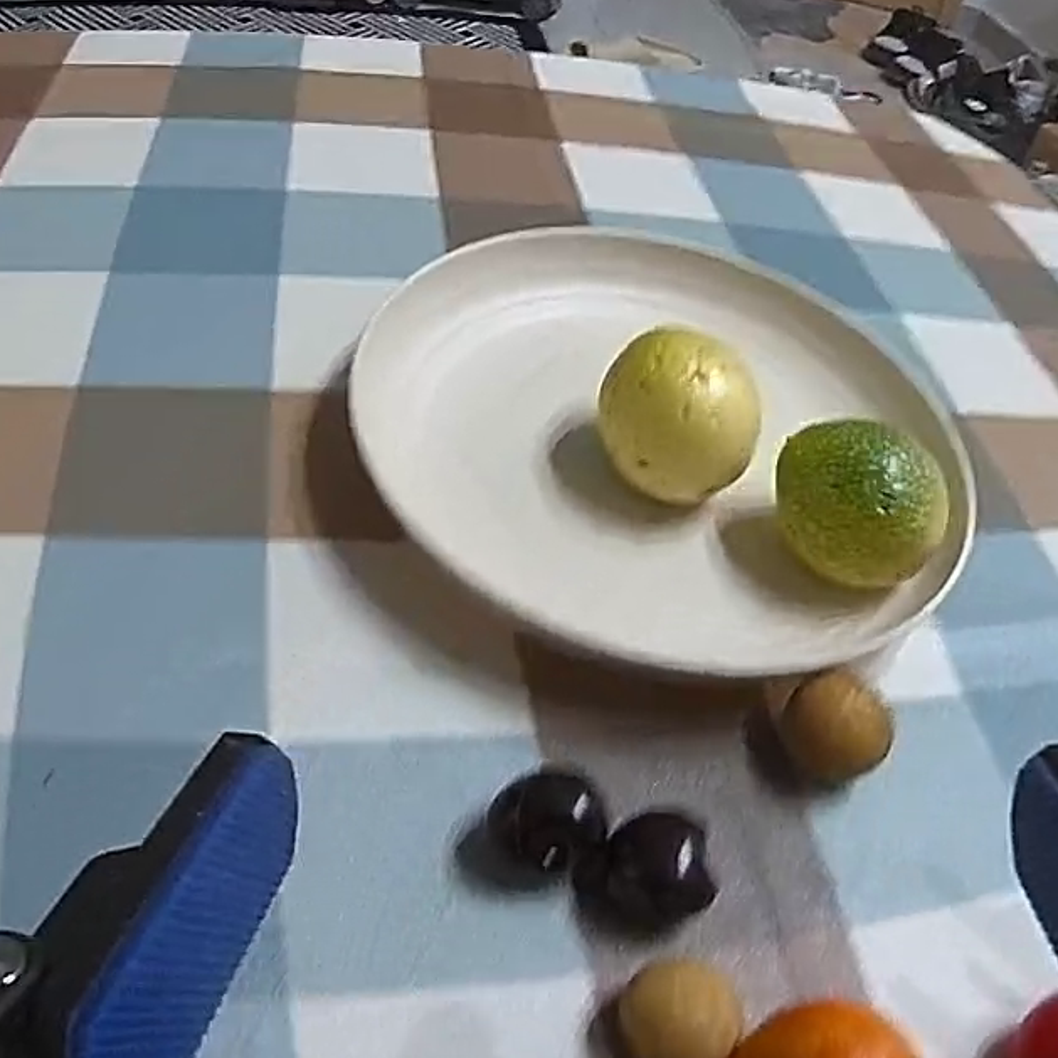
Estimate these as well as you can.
Suppose a gust pushed the yellow fruit at (677, 1018) rightward in the camera's view. Would that bring it nearer to the green fruit at (863, 502) side to side?

yes

If your backpack had only a little room left, which would be harder to squeeze in: the green fruit at (863, 502) or the yellow fruit at (677, 1018)?

the green fruit

After rotating the photo 90 degrees clockwise, is the yellow fruit at (677, 1018) higher or lower than the green fruit at (863, 502)?

higher

For a product photo, which of the yellow fruit at (677, 1018) or the green fruit at (863, 502) would fit in the smaller light tent?

the yellow fruit

If the camera were focused on the yellow fruit at (677, 1018), would switching to the green fruit at (863, 502) mean focusing farther away?

yes

Relative to the yellow fruit at (677, 1018), does the green fruit at (863, 502) belong to the background or the foreground of the shot?

the background

